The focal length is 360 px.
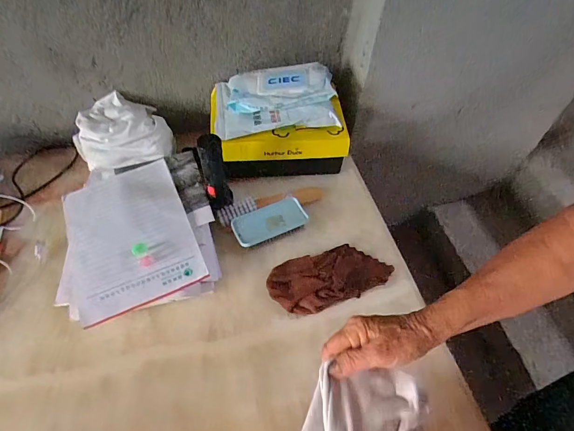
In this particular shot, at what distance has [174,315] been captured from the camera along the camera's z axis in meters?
0.554

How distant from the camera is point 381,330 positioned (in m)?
0.358

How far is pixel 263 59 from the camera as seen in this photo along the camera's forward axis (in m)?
0.763

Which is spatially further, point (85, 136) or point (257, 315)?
point (85, 136)

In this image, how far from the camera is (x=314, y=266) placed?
585mm

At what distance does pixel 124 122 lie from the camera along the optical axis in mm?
692

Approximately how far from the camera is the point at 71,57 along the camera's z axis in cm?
64.6

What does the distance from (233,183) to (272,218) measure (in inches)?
4.62

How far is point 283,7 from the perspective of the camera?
564mm

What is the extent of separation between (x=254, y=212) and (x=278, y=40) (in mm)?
342

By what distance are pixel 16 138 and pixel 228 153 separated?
0.430 meters

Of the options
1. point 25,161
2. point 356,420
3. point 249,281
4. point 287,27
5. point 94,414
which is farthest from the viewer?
point 25,161

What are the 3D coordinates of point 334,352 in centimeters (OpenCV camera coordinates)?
(4.9, 14.0, 36.6)

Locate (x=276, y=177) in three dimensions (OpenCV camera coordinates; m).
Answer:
(-0.022, -0.076, 0.710)

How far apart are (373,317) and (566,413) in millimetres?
424

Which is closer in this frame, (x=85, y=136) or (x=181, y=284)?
(x=181, y=284)

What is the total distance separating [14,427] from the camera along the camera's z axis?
0.456 m

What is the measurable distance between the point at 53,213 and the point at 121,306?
24.3 cm

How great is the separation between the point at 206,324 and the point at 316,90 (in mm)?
436

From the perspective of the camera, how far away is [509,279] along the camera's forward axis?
0.347 metres

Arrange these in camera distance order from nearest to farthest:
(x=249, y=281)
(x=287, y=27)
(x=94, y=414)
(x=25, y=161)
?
(x=94, y=414), (x=249, y=281), (x=287, y=27), (x=25, y=161)

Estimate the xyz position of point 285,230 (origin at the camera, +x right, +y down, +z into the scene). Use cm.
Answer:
(-0.3, 2.6, 62.6)

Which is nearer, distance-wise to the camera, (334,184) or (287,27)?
(287,27)
